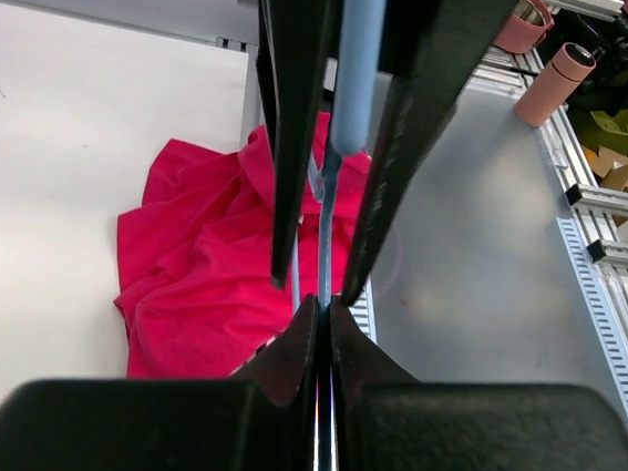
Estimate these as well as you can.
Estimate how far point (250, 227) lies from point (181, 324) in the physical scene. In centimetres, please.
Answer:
That's roughly 14.0 centimetres.
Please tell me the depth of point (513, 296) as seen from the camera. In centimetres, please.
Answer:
It's roughly 58.1 centimetres from the lens.
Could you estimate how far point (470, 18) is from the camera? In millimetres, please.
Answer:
Somewhere near 84 millimetres.
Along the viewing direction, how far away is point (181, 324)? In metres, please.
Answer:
The depth is 0.409 metres.
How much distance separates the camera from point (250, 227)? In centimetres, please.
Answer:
Close to 49.9 centimetres.
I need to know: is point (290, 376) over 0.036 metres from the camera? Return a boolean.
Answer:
true
